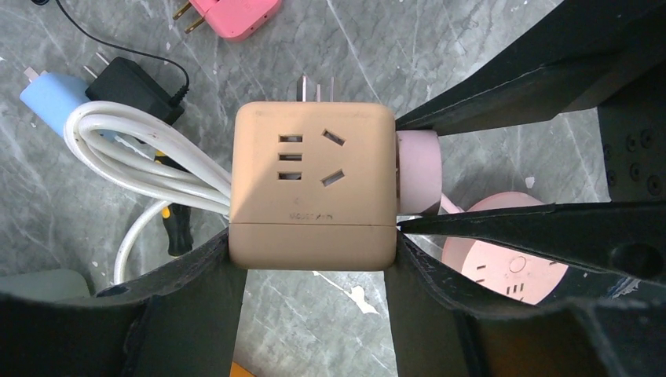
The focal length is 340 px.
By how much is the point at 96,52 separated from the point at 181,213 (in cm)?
13.1

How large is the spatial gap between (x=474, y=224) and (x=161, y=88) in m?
0.234

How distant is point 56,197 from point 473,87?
0.306m

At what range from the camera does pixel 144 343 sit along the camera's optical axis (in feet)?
0.198

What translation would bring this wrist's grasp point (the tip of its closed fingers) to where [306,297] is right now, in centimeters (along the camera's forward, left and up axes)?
(14.6, 1.6, -7.5)

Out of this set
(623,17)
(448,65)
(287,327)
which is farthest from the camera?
(287,327)

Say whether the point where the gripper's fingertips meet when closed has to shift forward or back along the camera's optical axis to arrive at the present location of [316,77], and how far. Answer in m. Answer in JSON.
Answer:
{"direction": "forward", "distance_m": 0.108}

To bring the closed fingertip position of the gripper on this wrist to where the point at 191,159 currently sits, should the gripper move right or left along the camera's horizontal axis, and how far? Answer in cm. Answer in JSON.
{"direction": "left", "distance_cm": 6.2}

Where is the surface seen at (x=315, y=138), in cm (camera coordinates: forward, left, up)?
(11.3, 0.6, 1.7)

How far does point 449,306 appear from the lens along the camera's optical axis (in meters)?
0.064

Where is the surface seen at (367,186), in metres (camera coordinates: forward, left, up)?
(0.111, -0.012, 0.001)

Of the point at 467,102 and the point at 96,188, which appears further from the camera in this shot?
the point at 96,188

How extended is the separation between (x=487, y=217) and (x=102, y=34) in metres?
0.280

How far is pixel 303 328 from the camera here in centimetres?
30.1

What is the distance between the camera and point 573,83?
0.329 feet

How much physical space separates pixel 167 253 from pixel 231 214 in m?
0.200

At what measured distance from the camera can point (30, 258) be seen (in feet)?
0.891

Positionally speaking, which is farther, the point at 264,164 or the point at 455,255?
the point at 455,255

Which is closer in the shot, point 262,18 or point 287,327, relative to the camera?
point 262,18

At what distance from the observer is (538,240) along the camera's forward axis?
0.307 ft

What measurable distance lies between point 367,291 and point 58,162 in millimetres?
268

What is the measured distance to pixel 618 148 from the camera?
12.1cm

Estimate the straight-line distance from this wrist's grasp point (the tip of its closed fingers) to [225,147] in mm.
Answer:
147

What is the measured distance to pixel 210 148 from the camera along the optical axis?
0.263 metres

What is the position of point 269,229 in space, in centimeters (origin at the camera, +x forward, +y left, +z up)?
(10.9, 2.0, -1.3)

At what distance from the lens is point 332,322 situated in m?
0.302

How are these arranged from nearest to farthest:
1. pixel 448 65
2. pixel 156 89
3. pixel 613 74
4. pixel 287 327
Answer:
pixel 613 74 → pixel 156 89 → pixel 448 65 → pixel 287 327
